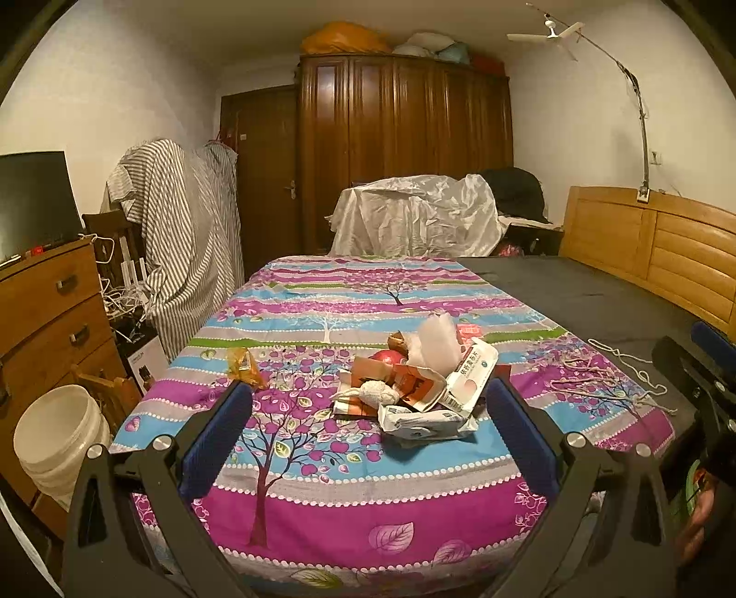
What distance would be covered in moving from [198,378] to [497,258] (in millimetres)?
1573

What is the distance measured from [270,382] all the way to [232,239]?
1.921 meters

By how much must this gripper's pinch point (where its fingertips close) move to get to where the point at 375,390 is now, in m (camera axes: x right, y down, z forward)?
(0.006, 0.081, 0.245)

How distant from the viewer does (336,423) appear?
0.368 meters

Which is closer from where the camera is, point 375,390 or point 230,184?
point 375,390

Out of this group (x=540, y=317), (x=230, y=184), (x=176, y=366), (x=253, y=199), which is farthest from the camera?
(x=253, y=199)

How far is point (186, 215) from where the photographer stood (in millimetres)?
1242

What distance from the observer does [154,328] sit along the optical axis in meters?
0.980

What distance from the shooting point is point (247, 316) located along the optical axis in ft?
2.362

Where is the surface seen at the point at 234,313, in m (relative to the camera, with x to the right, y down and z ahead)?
(-0.380, 0.023, 0.726)

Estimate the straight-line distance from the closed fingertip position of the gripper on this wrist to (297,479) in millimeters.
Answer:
226

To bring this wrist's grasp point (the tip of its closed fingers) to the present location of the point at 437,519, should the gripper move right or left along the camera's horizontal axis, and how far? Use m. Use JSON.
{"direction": "right", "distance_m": 0.068}

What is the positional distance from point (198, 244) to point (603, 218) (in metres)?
2.400

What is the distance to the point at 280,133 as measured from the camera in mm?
2302

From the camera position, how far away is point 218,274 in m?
1.568

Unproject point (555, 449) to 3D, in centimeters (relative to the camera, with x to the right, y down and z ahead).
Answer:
(5.6, 4.3, 6.3)

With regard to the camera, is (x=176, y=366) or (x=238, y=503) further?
(x=176, y=366)

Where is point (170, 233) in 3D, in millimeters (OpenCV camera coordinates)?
(-1052, -381, 1180)

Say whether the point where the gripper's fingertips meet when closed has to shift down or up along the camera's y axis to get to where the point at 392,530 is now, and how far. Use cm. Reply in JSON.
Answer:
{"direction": "down", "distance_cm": 18.4}

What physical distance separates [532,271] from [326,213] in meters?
1.565

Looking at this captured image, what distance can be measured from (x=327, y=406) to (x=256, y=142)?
281.5 centimetres

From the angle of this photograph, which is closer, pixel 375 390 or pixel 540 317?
pixel 375 390

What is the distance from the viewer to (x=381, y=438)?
1.118ft

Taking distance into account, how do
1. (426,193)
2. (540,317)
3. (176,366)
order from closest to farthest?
(176,366) → (540,317) → (426,193)

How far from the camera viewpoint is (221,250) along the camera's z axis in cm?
167.9

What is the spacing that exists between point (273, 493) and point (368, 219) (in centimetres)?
161.6

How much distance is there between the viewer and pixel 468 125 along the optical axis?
6.597 feet
